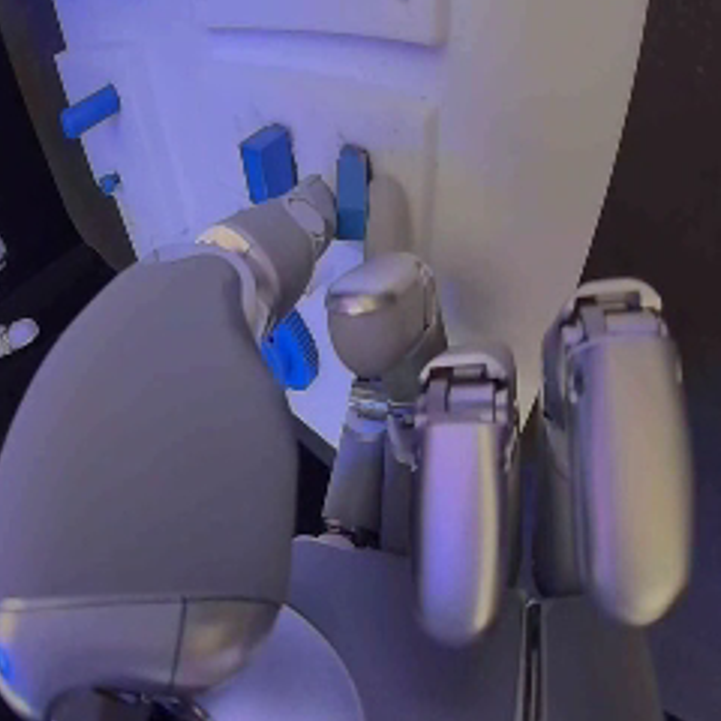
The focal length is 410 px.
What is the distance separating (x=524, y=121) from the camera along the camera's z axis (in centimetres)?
10.2

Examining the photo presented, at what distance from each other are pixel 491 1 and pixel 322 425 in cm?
23.7

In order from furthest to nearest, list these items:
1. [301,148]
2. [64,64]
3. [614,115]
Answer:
[64,64], [301,148], [614,115]

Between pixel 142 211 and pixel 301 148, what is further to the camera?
pixel 142 211

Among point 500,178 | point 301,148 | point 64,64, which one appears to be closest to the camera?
point 500,178

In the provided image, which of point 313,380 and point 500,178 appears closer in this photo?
point 500,178

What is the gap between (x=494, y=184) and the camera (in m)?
0.12

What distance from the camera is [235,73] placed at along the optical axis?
0.488 feet

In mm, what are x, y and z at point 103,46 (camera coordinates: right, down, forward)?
(-157, -155, 190)

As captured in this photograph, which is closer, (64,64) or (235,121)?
(235,121)

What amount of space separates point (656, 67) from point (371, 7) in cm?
7.8

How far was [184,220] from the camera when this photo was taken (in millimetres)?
251

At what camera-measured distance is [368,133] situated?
0.13 meters

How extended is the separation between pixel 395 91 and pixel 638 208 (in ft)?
0.25

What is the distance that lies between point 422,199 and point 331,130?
0.125 ft

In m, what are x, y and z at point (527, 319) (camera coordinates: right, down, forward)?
(0.059, -0.011, 0.140)

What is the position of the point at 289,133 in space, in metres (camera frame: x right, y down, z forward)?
(-0.027, -0.071, 0.148)

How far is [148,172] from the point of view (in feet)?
0.76

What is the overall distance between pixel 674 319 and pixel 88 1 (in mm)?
325

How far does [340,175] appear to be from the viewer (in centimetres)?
13.6

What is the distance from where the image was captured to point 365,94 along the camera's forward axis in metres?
0.12

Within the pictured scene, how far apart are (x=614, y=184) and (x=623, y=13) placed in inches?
1.48

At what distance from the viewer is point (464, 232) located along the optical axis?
0.442 feet
